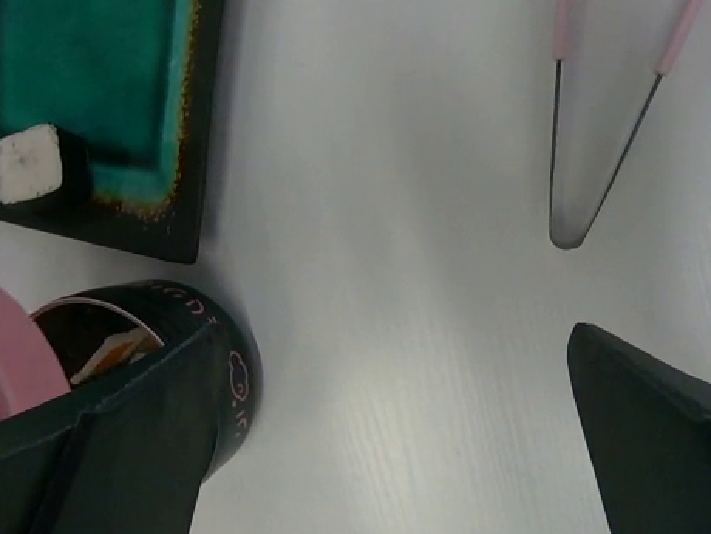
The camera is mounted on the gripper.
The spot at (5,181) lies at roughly 13.1 in from the camera.
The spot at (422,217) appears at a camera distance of 11.8 in.
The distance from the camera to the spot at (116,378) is 4.4 in.
